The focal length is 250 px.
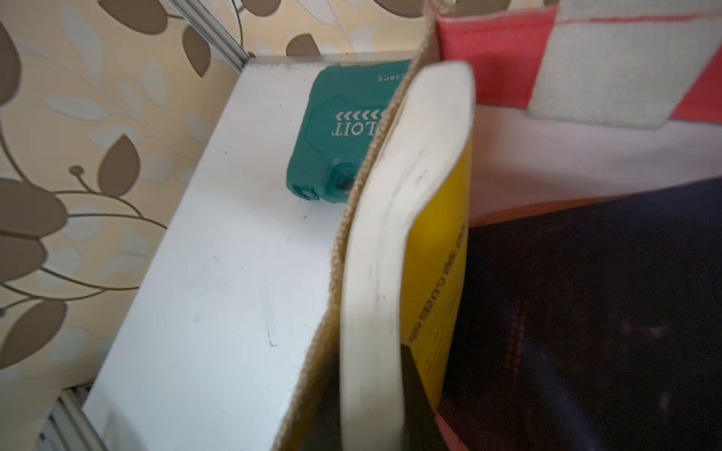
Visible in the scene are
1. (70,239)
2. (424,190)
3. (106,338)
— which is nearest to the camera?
(424,190)

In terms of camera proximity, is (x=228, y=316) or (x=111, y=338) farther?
(x=111, y=338)

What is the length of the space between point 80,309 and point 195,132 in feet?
1.282

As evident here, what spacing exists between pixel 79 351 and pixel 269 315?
45.4 centimetres

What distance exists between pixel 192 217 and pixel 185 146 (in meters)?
0.181

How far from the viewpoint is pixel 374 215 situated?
7.1cm

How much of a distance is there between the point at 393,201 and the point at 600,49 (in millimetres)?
85

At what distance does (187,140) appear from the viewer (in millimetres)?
570

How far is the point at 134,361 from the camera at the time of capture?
1.448ft

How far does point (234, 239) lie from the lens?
0.433m

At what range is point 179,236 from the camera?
0.493 m

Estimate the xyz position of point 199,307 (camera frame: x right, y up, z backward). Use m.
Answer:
(-0.279, -0.134, -0.418)

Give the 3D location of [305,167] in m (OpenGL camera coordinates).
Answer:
(-0.084, 0.068, -0.344)

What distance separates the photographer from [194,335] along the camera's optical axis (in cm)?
40.4

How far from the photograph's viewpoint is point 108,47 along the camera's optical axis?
0.432 m

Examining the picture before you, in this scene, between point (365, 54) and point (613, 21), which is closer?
point (613, 21)

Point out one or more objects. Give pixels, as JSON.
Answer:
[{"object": "yellow book", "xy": [437, 250]}]

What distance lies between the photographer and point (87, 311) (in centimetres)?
48.8
